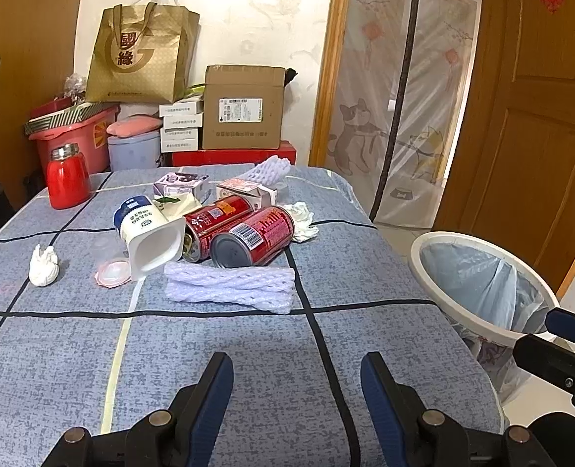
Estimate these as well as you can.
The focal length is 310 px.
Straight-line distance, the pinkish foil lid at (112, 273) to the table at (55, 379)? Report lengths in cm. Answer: Around 13.5 cm
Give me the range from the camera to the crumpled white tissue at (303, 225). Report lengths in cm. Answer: Around 35.3 cm
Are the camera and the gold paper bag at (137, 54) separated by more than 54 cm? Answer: Yes
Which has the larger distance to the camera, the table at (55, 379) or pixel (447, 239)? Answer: Pixel (447, 239)
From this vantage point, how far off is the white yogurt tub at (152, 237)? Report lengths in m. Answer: Around 0.263 m
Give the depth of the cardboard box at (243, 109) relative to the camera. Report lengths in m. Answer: Around 0.872 m
